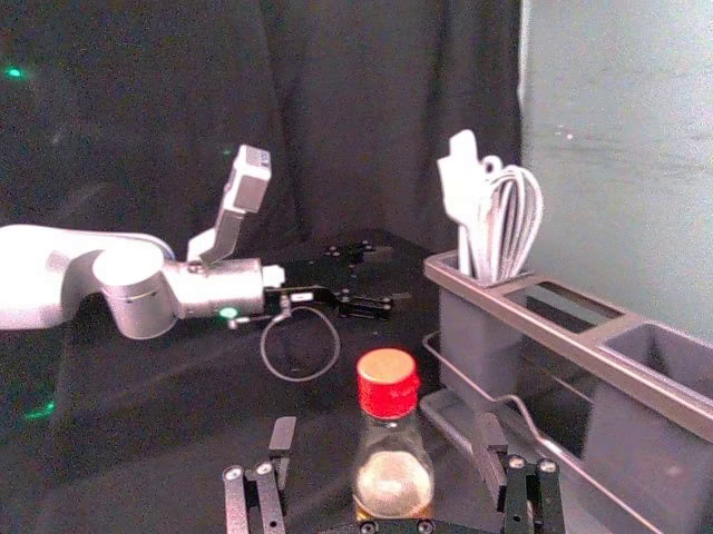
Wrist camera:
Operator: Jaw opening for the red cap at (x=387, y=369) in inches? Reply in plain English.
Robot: The red cap at (x=387, y=369) measures 1.2 in across.
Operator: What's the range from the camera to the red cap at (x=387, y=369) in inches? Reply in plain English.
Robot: The distance from the camera to the red cap at (x=387, y=369) is 8.5 in.
